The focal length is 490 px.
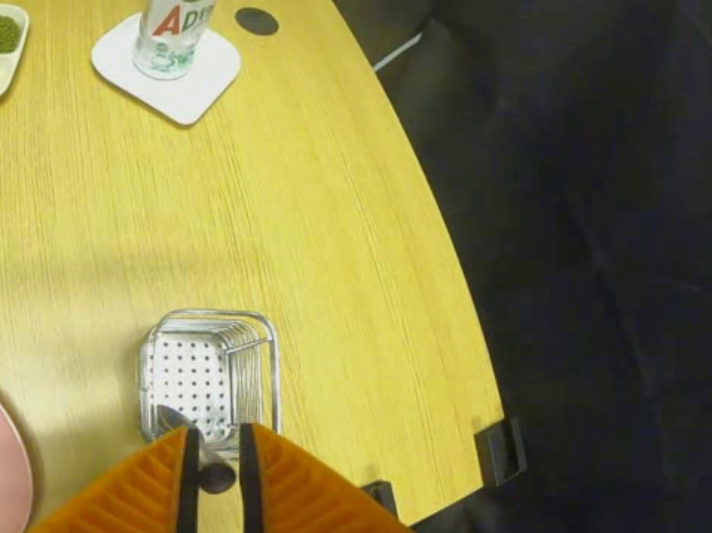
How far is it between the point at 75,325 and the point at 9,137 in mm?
212

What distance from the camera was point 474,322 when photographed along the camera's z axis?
21.10 inches

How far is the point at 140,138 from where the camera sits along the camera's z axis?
0.41 m

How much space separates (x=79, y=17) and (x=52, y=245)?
0.34 meters

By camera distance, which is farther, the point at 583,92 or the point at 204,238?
the point at 583,92

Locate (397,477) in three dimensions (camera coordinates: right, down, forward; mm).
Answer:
(51, 224, 420)

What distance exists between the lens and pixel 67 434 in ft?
0.95

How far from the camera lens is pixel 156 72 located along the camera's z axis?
42.8 centimetres

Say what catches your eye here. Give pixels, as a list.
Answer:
- wire cutlery holder [244, 339]
- metal spoon [171, 419]

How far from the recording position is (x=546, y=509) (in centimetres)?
77.7

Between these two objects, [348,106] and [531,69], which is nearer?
[348,106]

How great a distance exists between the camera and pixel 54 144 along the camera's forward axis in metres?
0.36

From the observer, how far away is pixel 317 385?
1.347ft

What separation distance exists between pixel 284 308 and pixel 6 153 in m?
0.30

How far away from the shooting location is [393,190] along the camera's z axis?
0.54 meters

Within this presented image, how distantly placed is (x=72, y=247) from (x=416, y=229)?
355mm

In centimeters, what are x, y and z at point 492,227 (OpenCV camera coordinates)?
(23.3, -7.0, 79.9)

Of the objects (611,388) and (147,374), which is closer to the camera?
(147,374)
